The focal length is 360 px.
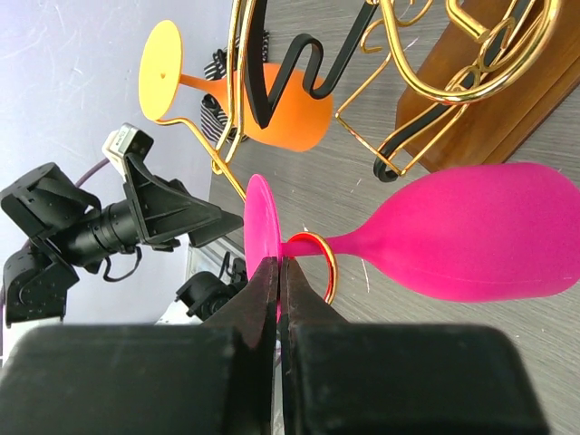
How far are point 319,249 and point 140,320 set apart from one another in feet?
2.776

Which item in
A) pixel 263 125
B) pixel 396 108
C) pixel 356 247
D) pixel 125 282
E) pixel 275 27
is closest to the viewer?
pixel 356 247

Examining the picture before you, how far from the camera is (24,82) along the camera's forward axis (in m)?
0.591

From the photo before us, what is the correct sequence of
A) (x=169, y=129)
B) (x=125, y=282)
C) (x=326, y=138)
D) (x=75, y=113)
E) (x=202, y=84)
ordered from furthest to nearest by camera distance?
1. (x=125, y=282)
2. (x=169, y=129)
3. (x=75, y=113)
4. (x=326, y=138)
5. (x=202, y=84)

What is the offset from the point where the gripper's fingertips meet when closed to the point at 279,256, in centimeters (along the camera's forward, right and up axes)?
(-0.6, 0.0, 0.4)

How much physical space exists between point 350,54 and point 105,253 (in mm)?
348

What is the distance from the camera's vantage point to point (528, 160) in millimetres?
330

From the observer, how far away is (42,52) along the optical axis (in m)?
0.591

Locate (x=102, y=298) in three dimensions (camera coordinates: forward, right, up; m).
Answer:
(0.809, -0.417, -0.176)

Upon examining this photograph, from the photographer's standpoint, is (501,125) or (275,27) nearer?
(501,125)

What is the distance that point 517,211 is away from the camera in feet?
0.531

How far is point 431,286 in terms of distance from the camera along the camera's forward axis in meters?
0.176

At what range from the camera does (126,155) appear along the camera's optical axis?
1.275 feet

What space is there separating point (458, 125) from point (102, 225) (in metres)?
0.402

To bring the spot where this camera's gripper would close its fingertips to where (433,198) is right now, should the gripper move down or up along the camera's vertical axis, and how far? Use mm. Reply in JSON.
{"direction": "up", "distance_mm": 29}

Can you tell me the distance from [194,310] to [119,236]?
0.608 ft

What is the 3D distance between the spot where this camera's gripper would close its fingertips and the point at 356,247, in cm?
5.0

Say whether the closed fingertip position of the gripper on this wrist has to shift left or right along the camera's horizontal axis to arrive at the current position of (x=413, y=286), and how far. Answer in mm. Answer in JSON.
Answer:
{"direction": "right", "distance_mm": 68}

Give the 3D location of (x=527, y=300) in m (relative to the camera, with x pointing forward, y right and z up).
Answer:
(0.338, 0.233, -0.076)

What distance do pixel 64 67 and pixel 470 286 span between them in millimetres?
719

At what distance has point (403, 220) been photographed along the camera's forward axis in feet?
0.580

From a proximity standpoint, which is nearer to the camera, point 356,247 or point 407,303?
point 356,247

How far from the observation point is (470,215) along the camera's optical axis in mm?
165

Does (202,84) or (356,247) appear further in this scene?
(202,84)

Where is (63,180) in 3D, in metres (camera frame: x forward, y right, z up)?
(0.386, -0.242, 0.045)

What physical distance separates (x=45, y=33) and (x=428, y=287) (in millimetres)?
712

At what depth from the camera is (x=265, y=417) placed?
7.1 cm
